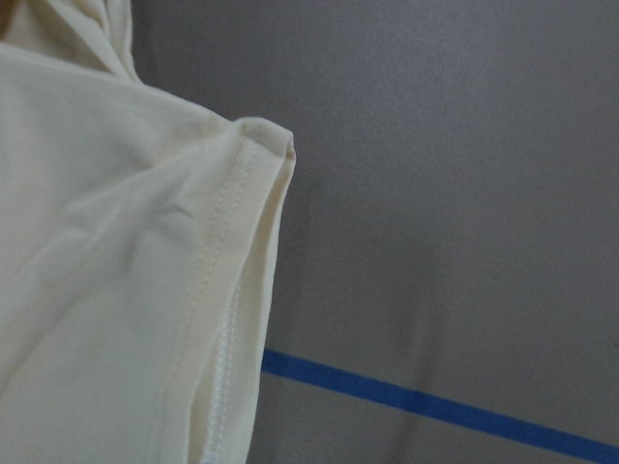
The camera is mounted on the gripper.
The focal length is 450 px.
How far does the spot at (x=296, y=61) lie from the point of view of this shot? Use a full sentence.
Relative to the camera, the spot at (x=296, y=61) sits at a depth of 200 millimetres.
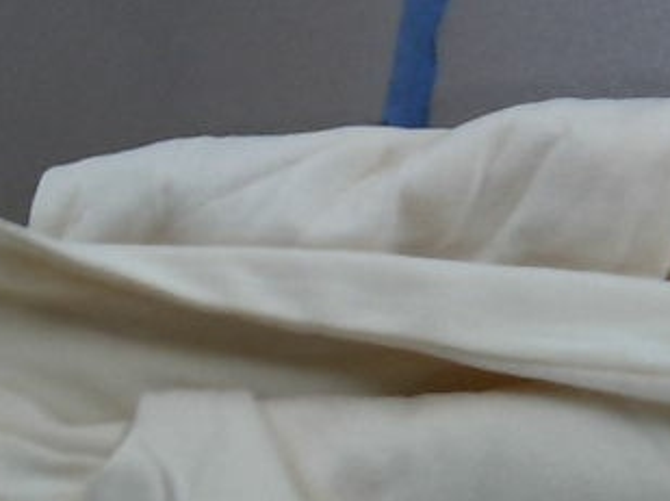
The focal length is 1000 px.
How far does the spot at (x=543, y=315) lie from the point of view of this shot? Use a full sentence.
Relative to the camera, the spot at (x=543, y=315) sits at a depth of 182 millimetres.
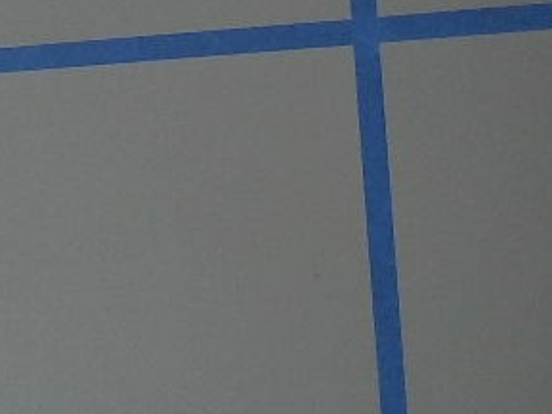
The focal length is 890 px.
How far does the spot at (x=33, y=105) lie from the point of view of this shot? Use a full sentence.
Relative to the camera, the spot at (x=33, y=105) sits at a depth of 336 millimetres.
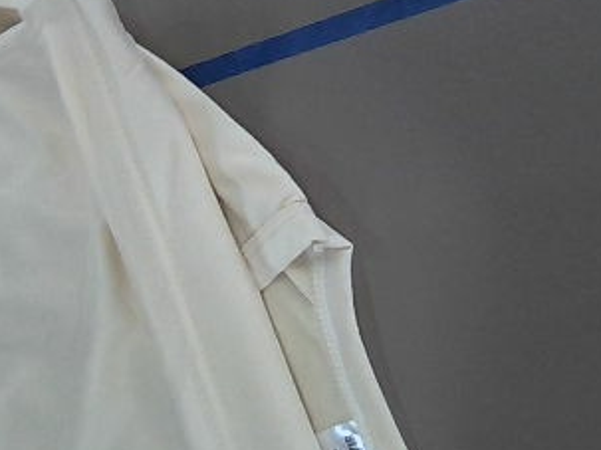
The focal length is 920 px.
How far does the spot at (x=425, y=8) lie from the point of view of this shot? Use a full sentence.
Relative to the camera, the spot at (x=425, y=8) sits at a depth of 335 millimetres.
